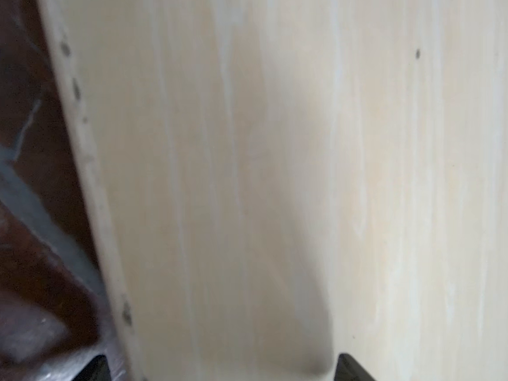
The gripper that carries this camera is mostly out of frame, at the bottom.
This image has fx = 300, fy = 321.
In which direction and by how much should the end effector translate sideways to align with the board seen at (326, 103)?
Should be 2.9cm right.
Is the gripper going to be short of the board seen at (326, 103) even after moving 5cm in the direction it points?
no
